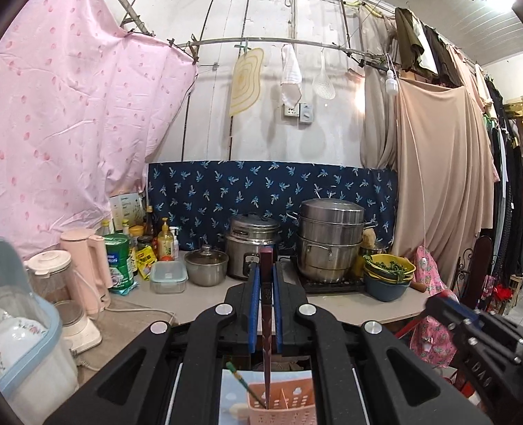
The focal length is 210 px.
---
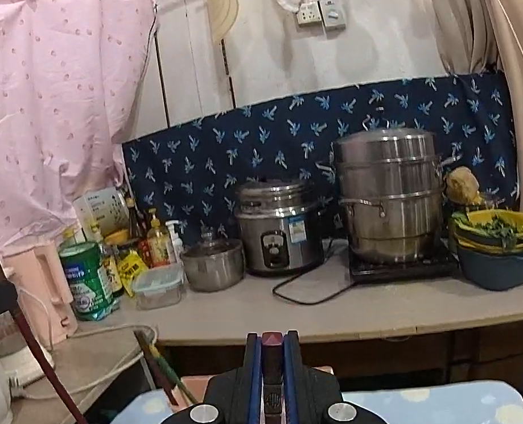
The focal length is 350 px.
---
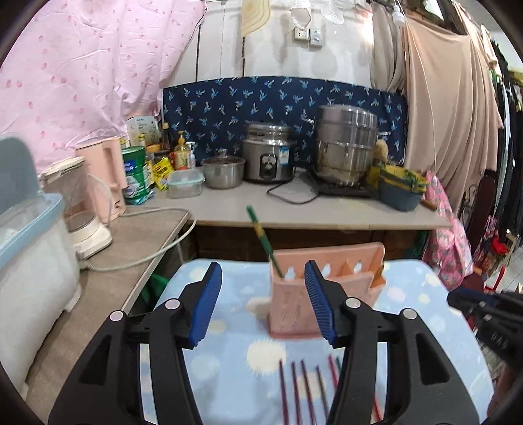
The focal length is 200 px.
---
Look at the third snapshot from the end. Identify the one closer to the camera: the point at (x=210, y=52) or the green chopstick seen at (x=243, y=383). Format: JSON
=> {"estimate": "green chopstick seen at (x=243, y=383)"}
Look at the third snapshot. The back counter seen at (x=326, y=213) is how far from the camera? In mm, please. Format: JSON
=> {"estimate_mm": 649}
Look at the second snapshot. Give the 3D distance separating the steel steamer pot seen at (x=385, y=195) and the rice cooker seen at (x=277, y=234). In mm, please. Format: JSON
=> {"estimate_mm": 316}
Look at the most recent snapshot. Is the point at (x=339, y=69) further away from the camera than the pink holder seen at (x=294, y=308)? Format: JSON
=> {"estimate": true}
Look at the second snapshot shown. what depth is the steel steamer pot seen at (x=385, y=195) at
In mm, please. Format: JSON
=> {"estimate_mm": 784}
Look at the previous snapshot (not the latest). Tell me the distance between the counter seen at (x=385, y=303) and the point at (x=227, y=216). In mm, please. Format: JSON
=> {"estimate_mm": 746}
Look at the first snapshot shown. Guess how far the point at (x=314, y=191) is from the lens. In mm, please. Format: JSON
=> {"estimate_mm": 1106}
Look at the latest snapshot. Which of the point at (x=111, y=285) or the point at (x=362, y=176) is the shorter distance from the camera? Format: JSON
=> {"estimate": "point at (x=111, y=285)"}
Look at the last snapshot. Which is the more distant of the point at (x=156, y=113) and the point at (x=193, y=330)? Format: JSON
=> {"estimate": "point at (x=156, y=113)"}
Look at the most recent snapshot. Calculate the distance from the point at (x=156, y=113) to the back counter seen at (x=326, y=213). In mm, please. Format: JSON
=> {"estimate_mm": 1057}
